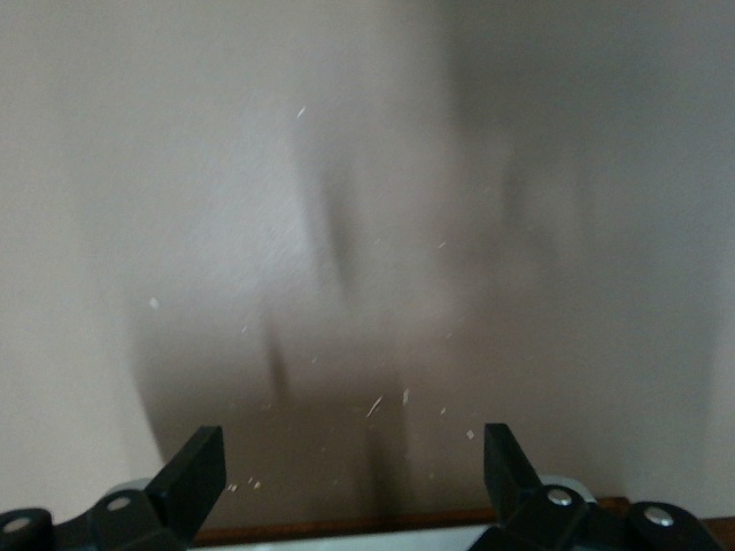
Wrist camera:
Q: Which is farther away in this picture, the point at x=383, y=499 or the point at x=302, y=70?
A: the point at x=383, y=499
Q: Which is farther away in this picture, the point at x=37, y=354 or the point at x=340, y=26?
A: the point at x=37, y=354
Q: Depth to the point at x=586, y=447, please.
A: ~11.1 inches
Q: the depth at the point at x=118, y=312?
A: ~10.5 inches
Q: What depth does the camera see the point at x=443, y=373 at?
A: ~10.7 inches
Q: Can you estimate how far the point at x=118, y=312 is from the point at x=586, y=447?
A: ~11.9 inches
